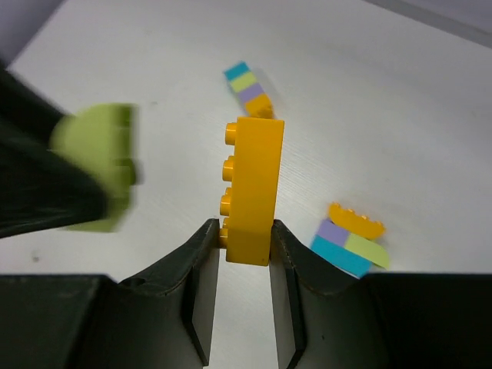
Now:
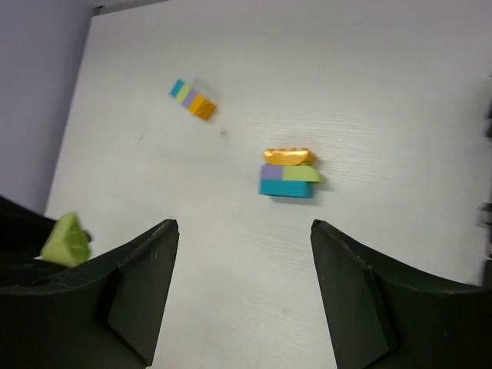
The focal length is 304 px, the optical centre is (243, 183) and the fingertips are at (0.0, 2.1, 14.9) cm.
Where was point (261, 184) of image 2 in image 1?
[315, 240]
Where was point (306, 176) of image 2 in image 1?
[375, 257]
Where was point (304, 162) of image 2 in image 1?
[375, 239]
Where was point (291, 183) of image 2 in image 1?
[354, 257]
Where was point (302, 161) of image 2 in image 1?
[374, 236]
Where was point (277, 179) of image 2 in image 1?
[338, 245]
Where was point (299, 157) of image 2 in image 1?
[372, 231]
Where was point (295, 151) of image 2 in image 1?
[368, 220]
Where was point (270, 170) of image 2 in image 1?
[331, 229]
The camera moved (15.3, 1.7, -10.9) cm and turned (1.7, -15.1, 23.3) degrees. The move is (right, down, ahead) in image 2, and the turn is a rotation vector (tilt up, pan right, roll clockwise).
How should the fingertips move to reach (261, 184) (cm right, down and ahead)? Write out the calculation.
Same point in image 1: (315, 240)
Lens distortion: small
With the camera's turn undone = (315, 240) rotated by (-1.7, 15.1, -23.3) degrees = (428, 202)
Parallax in x = 428 - 261 = 167 px
Pixels from centre = 428 - 243 = 185 px
Depth = (focal length * move right - pixels from centre * move ahead) / parallax = (304 * 15.3 - 185 * (-10.9)) / 167 = (4651.2 - (-2016.5)) / 167 = 6667.7 / 167 = 39.9 cm
Right of the camera = (x - centre x) * depth / focal length = (261 - 243) * 39.9 / 304 = 2.4 cm
Down from the camera = (y - centre y) * depth / focal length = (184 - 183) * 39.9 / 304 = 0.1 cm
Offset = (right, down, depth) - fingertips = (2.4, 0.1, 39.9) - (0.0, 2.1, 14.9) = (2.4, -2.0, 25.0) cm
Would the fingertips close on that exact spot? no
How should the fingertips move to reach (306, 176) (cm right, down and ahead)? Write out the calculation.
Same point in image 1: (375, 257)
Lens distortion: small
With the camera's turn undone = (375, 257) rotated by (-1.7, 15.1, -23.3) degrees = (510, 193)
Parallax in x = 510 - 306 = 204 px
Pixels from centre = 510 - 243 = 267 px
Depth = (focal length * move right - pixels from centre * move ahead) / parallax = (304 * 15.3 - 267 * (-10.9)) / 204 = (4651.2 - (-2910.3)) / 204 = 7561.5 / 204 = 37.1 cm
Right of the camera = (x - centre x) * depth / focal length = (306 - 243) * 37.1 / 304 = 7.7 cm
Down from the camera = (y - centre y) * depth / focal length = (176 - 183) * 37.1 / 304 = -0.9 cm
Offset = (right, down, depth) - fingertips = (7.7, -0.9, 37.1) - (0.0, 2.1, 14.9) = (7.7, -3.0, 22.2) cm
Would the fingertips close on that exact spot? no
